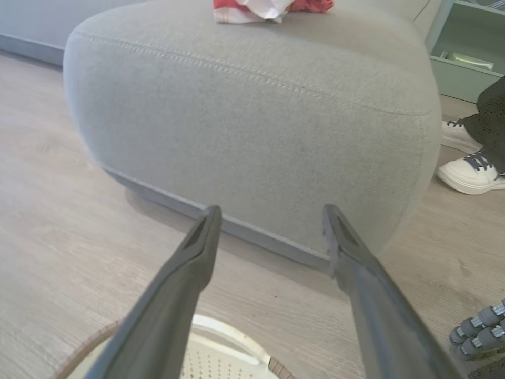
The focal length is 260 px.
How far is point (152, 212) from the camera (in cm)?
54.6
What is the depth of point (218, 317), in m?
0.41
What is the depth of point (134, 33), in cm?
32.4
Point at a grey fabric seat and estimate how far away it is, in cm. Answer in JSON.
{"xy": [268, 120], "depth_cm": 28.8}
